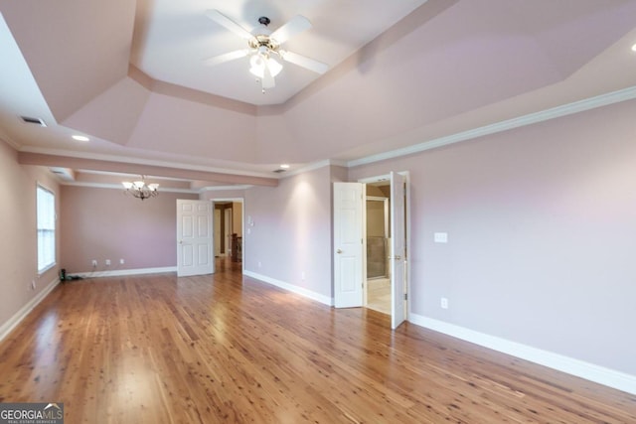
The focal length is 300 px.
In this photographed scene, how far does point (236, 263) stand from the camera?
10188 mm

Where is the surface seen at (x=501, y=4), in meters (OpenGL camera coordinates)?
(1.26, 1.43, -2.03)

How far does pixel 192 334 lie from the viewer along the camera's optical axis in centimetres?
379

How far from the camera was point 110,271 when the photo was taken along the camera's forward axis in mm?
7809

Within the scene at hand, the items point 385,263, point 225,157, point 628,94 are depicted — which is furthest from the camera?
point 385,263

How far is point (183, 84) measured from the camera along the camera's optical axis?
3.62 m

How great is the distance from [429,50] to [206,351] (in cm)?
375

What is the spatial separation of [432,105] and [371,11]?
1132mm

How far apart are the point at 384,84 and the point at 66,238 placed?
330 inches

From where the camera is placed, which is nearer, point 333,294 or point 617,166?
point 617,166

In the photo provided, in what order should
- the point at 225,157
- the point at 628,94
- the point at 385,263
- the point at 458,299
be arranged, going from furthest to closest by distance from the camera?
the point at 385,263, the point at 225,157, the point at 458,299, the point at 628,94

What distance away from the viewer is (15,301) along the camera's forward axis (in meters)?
4.13

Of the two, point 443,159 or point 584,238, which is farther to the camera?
point 443,159

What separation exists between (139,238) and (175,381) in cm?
667

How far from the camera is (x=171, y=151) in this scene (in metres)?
4.37

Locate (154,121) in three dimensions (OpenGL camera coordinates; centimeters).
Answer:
(-213, 118, -385)

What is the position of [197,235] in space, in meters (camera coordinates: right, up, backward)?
(-3.29, -0.65, -8.05)

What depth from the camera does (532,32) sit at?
212 centimetres

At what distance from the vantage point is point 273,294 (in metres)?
5.88

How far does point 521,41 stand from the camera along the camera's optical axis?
7.24ft

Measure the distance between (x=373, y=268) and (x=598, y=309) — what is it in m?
4.84

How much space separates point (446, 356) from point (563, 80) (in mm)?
2760

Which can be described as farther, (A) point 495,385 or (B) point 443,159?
(B) point 443,159
